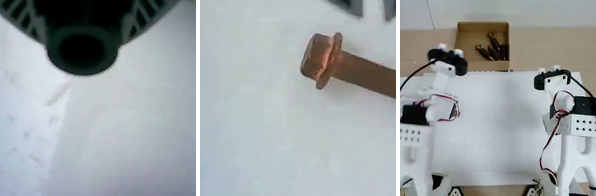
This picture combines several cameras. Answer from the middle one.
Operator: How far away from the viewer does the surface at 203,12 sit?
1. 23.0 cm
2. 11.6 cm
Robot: 1. 23.0 cm
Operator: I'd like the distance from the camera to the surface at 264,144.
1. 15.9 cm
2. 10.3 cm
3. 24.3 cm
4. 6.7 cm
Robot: 3. 24.3 cm
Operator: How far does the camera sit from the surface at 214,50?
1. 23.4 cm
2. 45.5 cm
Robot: 1. 23.4 cm
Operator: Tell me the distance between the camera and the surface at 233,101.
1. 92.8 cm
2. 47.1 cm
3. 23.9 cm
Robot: 3. 23.9 cm
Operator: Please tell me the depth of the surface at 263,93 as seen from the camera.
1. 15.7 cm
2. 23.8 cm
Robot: 2. 23.8 cm
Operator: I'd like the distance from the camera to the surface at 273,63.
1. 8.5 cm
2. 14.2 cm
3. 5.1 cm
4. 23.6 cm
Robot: 4. 23.6 cm
